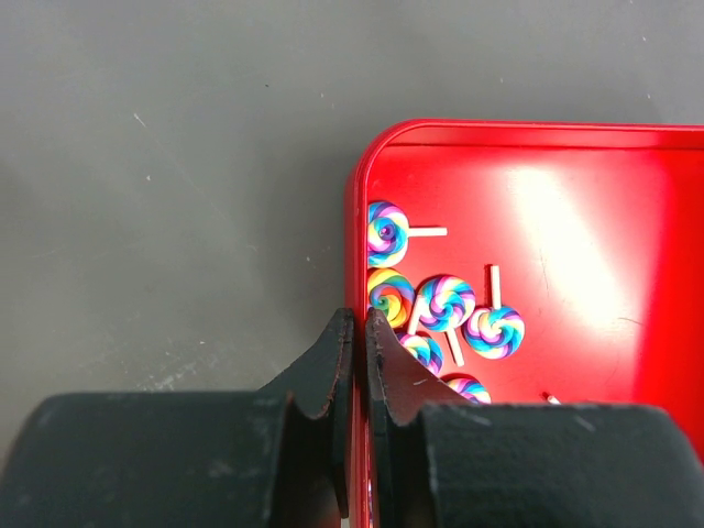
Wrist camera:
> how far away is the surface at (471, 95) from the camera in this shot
Approximately 19.7 cm.
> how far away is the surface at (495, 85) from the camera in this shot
Approximately 19.9 cm.
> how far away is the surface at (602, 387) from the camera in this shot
Approximately 20.6 cm.
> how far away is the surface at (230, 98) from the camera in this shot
Approximately 17.7 cm.
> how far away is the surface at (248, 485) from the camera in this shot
Approximately 3.0 cm.
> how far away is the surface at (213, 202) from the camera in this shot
Approximately 18.0 cm.
